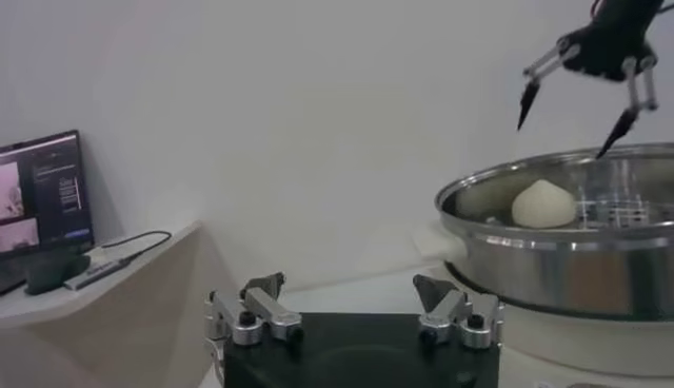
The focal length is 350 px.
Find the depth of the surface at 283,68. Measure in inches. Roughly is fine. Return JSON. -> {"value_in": 27}
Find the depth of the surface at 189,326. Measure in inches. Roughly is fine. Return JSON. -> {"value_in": 32}
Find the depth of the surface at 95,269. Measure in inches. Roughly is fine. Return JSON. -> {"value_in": 20}
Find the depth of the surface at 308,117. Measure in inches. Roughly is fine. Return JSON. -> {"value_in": 27}
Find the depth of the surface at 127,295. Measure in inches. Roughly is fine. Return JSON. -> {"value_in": 32}
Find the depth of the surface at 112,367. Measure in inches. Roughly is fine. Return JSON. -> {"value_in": 34}
